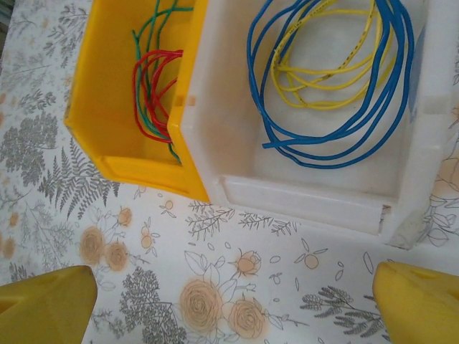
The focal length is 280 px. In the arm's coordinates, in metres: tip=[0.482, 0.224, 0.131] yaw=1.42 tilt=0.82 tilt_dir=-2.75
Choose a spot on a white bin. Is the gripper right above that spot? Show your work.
White bin: pixel (301, 198)
Spot straight below the gripper: (314, 258)
Gap right in the picture: about 0.006 m (measured in the arm's xy plane; from this camera angle, the point appears left of the landing spot)
Gap up in the picture: about 0.035 m
Picture right, in the arm's axes = (cos(yaw), sin(yaw)) = (cos(1.42), sin(1.42)) = (0.150, 0.989)
Picture up, in the arm's axes = (-sin(yaw), cos(yaw)) = (-0.989, 0.150)
Move = gap right * picture right + gap up * picture up = 0.006 * (0.150, 0.989) + 0.035 * (-0.989, 0.150) = (-0.034, 0.011) m
New position = tip + move = (0.482, 0.224) + (-0.034, 0.011) = (0.448, 0.235) m
Distance to move = sqrt((-0.034)^2 + 0.011^2) = 0.036 m
Lined up (within 0.02 m)? 0.036 >= 0.02, so no
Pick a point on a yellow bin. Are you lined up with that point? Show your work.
Yellow bin: pixel (107, 86)
Spot straight below the gripper: (314, 258)
Gap right in the picture: about -0.150 m
Gap up in the picture: about 0.143 m
Picture right, in the arm's axes = (cos(yaw), sin(yaw)) = (cos(1.42), sin(1.42)) = (0.150, 0.989)
Picture up, in the arm's axes = (-sin(yaw), cos(yaw)) = (-0.989, 0.150)
Move = gap right * picture right + gap up * picture up = -0.150 * (0.150, 0.989) + 0.143 * (-0.989, 0.150) = (-0.164, -0.127) m
New position = tip + move = (0.482, 0.224) + (-0.164, -0.127) = (0.318, 0.097) m
Distance to move = sqrt((-0.164)^2 + (-0.127)^2) = 0.207 m
Lined up (within 0.02 m)? 0.207 >= 0.02, so no
